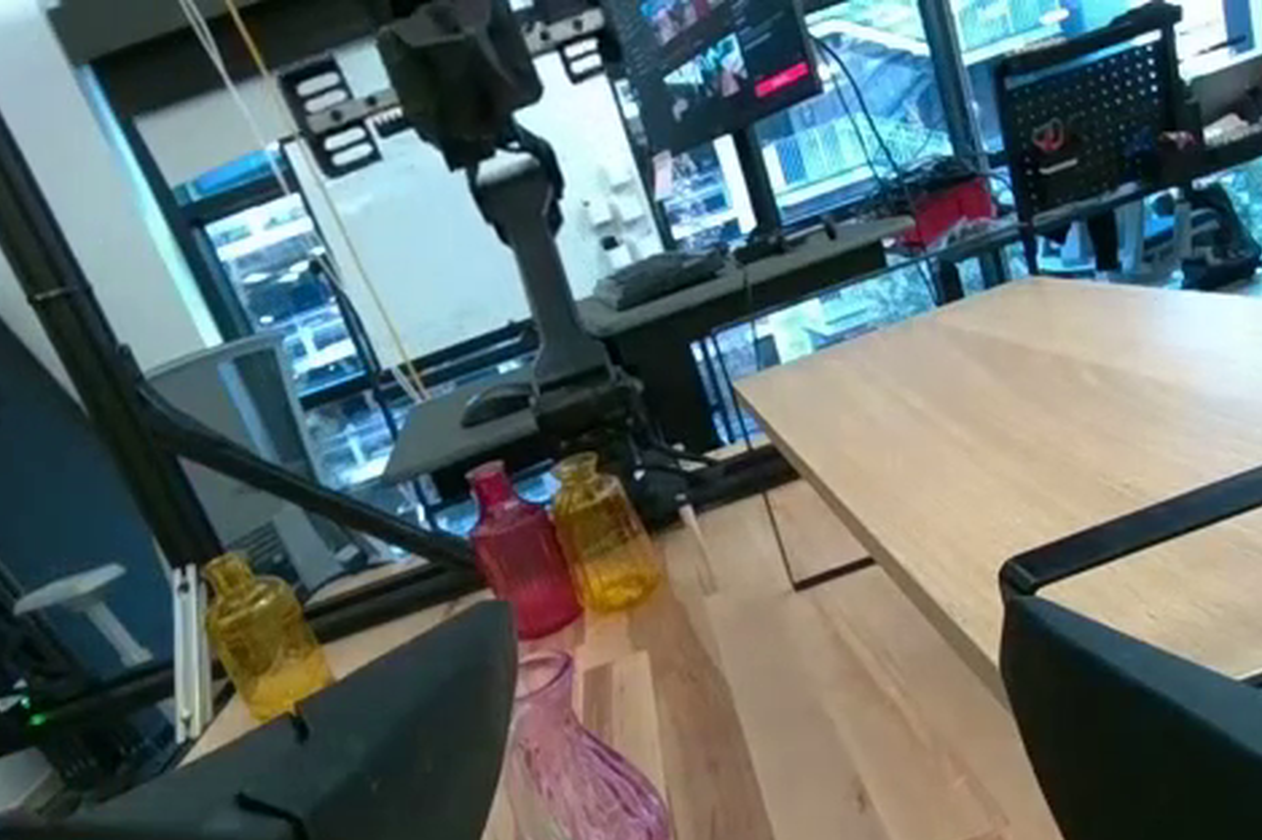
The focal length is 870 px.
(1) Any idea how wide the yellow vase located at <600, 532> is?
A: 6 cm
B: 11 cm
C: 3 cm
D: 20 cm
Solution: A
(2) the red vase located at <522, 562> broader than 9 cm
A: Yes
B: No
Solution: B
